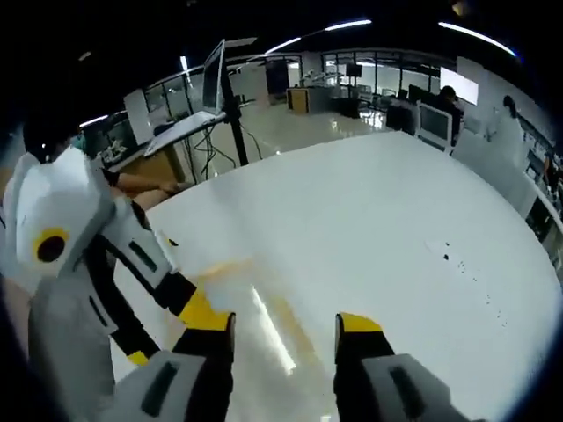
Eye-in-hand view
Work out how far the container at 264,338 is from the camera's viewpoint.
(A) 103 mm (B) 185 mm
B
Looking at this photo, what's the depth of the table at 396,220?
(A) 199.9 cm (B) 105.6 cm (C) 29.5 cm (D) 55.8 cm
C
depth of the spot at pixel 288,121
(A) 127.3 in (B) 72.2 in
A
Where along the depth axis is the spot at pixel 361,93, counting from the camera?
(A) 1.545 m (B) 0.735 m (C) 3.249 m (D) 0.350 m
C
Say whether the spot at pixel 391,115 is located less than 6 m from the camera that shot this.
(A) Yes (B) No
A
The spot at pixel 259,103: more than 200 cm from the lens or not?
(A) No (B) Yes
B
